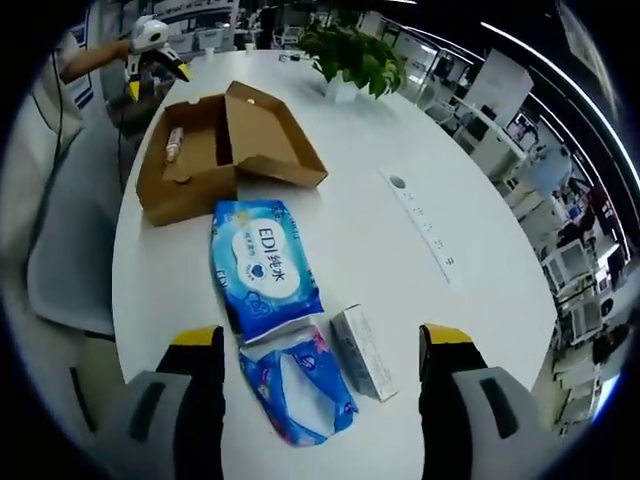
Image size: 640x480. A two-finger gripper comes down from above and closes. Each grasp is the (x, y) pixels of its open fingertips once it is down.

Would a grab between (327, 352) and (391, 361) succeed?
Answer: Yes

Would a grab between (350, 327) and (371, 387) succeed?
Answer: No

